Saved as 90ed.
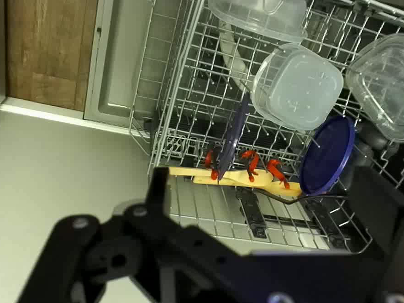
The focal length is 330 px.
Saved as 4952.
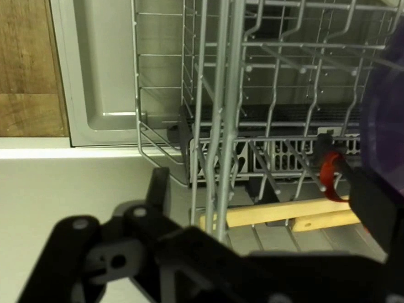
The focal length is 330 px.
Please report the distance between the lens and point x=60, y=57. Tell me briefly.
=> The depth is 0.598 m.
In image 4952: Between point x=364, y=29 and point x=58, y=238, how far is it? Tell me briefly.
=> About 0.722 m apart.
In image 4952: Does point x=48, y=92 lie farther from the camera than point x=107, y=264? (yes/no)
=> yes
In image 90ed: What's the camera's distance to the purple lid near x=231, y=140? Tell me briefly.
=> Estimated at 0.606 m.
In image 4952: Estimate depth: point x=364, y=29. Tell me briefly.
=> 0.663 m.
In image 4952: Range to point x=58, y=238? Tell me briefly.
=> That's 0.099 m.
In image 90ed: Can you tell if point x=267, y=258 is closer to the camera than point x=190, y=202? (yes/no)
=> yes
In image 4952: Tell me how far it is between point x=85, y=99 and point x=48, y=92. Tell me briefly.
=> Somewhere around 0.239 m.
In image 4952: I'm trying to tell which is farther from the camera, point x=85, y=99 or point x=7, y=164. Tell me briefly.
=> Point x=7, y=164 is more distant.
